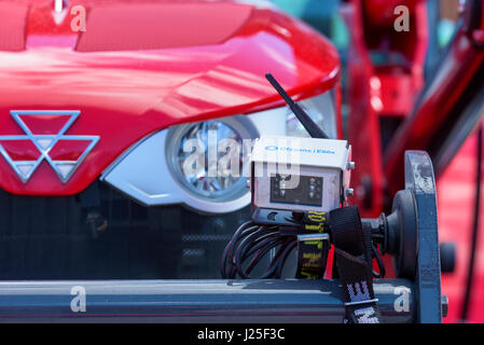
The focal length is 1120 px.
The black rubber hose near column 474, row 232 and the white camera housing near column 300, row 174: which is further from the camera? the black rubber hose
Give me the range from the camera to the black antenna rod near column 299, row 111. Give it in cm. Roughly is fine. 133 centimeters
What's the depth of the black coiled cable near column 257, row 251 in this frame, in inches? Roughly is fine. 53 inches
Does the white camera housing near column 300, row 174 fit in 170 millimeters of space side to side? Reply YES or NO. YES
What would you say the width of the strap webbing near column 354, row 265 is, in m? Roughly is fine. 0.04 meters
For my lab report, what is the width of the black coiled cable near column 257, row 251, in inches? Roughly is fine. 4 inches
